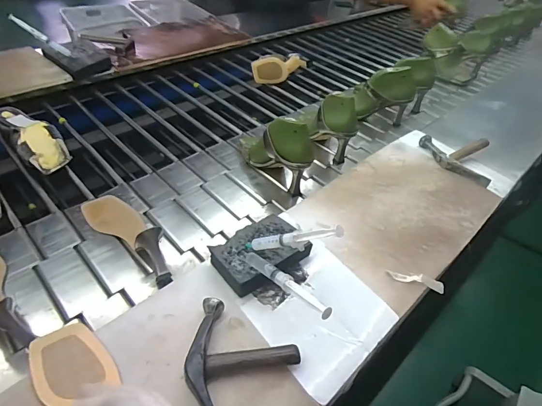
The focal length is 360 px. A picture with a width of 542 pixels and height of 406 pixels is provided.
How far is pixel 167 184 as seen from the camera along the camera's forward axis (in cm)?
74.4

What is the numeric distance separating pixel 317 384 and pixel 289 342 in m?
0.059

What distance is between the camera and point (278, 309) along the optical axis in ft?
1.638

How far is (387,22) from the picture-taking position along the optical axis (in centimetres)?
171.6

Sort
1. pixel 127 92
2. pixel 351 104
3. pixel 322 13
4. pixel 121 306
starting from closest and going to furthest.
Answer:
pixel 121 306, pixel 351 104, pixel 127 92, pixel 322 13

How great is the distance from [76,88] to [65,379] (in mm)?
785

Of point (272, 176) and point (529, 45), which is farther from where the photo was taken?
point (529, 45)

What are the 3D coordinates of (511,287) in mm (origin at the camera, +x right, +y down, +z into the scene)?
(1004, 354, 1519)

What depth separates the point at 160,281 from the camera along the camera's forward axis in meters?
0.566

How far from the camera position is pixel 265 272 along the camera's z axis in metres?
0.478

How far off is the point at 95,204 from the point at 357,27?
1.467 metres

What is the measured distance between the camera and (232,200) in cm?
73.6

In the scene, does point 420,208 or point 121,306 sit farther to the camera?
point 420,208

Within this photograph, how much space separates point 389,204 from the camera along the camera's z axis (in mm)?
688

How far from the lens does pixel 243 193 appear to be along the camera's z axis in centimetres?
75.5

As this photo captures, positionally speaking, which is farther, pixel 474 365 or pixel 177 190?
pixel 474 365

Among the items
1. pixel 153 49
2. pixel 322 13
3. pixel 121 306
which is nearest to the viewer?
pixel 121 306

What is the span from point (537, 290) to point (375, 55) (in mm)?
1211

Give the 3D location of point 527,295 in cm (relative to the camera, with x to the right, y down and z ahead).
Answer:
(107.9, 38.9, 153.1)

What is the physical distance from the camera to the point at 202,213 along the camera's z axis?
0.698m

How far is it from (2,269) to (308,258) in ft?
1.569

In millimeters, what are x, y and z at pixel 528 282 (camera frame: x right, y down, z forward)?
(1102, 338, 1557)

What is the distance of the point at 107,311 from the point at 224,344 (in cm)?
19.8
